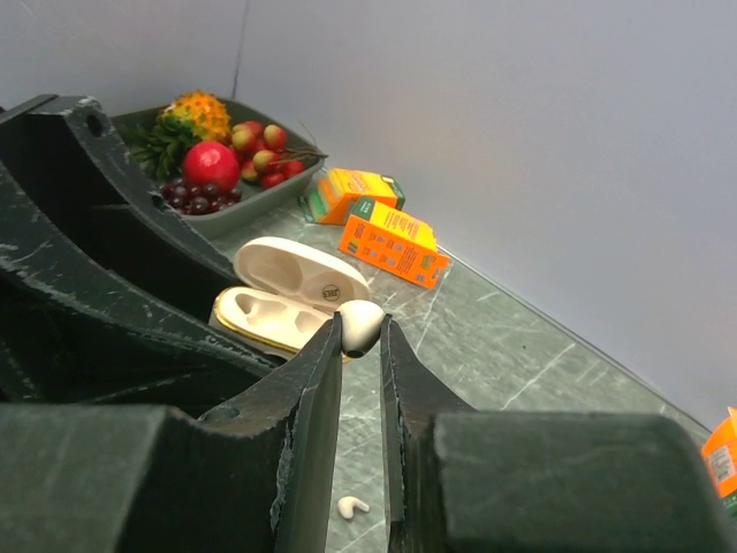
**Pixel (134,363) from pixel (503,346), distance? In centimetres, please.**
60.7

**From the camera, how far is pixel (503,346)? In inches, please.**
26.8

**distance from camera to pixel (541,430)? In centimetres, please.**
3.3

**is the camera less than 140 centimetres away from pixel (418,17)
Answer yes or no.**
Yes.

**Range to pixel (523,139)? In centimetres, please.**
69.6

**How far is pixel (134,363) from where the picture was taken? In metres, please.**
0.142

